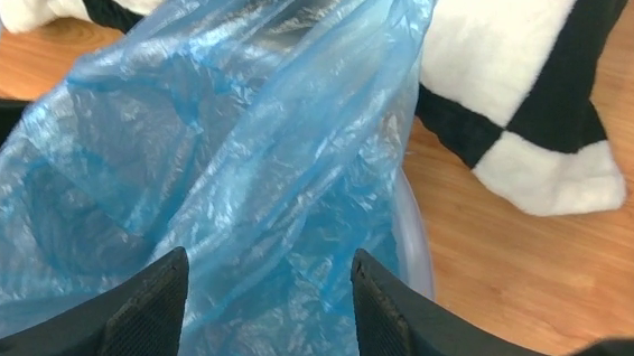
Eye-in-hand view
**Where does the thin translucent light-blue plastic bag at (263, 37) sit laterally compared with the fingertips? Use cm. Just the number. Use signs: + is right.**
-0.5

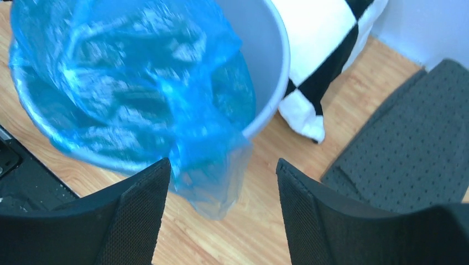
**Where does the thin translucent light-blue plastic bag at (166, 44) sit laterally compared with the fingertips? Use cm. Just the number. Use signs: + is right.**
-5.4

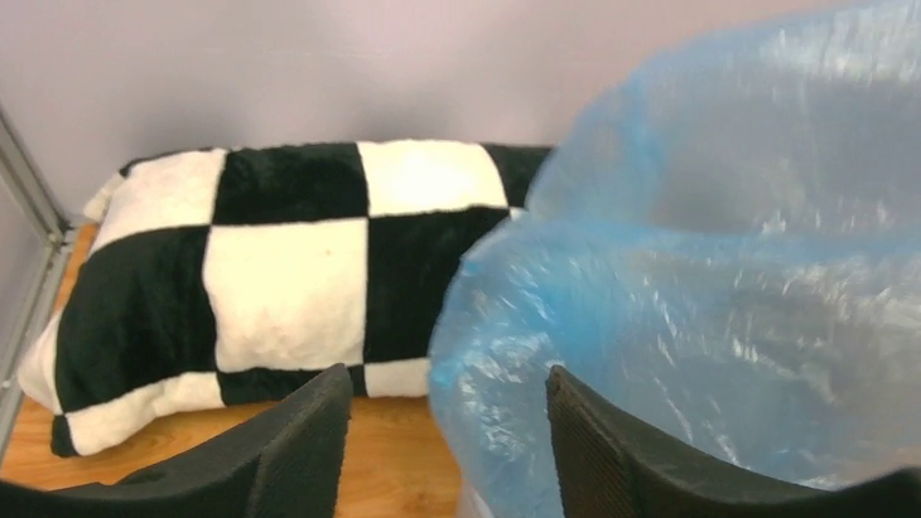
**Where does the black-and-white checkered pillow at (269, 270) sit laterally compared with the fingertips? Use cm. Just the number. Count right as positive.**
-16.9

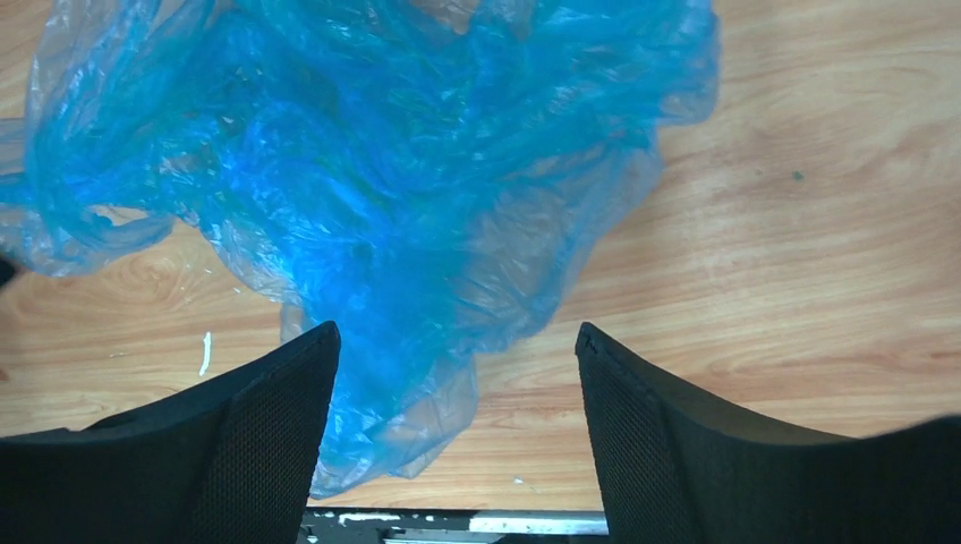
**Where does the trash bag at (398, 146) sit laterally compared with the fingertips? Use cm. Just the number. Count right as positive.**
-2.7

